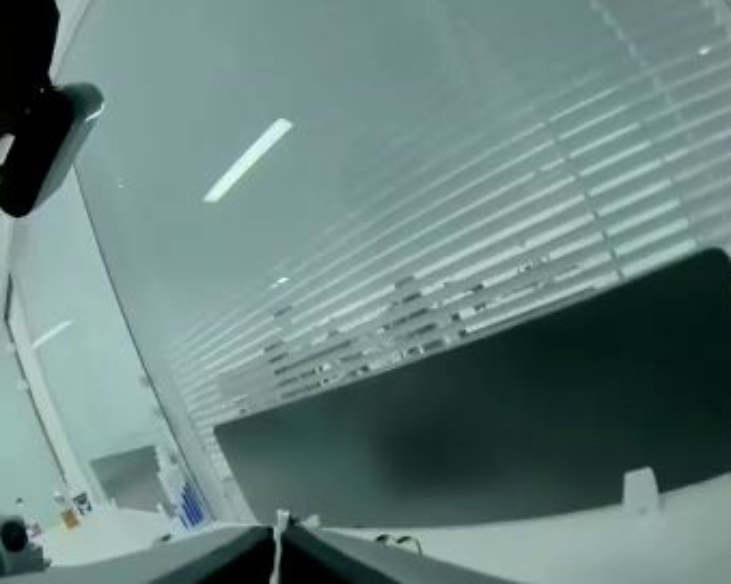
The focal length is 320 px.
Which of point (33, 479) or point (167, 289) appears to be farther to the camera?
point (33, 479)

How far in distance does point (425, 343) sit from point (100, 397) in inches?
44.71

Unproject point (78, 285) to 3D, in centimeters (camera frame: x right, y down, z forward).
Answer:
(-92.6, -6.5, 81.4)

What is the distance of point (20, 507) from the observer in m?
1.218

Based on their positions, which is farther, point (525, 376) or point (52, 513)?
point (52, 513)

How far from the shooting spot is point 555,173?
1.178 ft

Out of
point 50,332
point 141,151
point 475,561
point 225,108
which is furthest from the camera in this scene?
point 50,332

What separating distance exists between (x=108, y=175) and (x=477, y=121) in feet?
2.721

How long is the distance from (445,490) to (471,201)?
37.4cm

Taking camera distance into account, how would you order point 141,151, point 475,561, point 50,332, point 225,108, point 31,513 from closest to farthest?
point 475,561 < point 225,108 < point 141,151 < point 50,332 < point 31,513

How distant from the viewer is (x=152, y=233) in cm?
62.3

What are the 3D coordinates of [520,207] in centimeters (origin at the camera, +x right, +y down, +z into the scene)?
(17.7, -9.8, 37.8)

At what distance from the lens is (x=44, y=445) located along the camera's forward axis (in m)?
1.539

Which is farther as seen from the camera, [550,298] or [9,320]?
[9,320]

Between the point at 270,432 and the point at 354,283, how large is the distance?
305 millimetres

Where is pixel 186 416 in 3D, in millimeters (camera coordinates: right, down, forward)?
(-418, 292, 650)

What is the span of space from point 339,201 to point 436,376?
10.43 inches

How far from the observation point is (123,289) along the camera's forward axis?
2.276ft

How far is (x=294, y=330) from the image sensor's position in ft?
1.650

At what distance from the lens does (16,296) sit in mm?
1235

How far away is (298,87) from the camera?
46.0 centimetres

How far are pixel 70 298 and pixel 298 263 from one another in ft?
3.296

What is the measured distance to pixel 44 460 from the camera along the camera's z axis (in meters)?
1.497
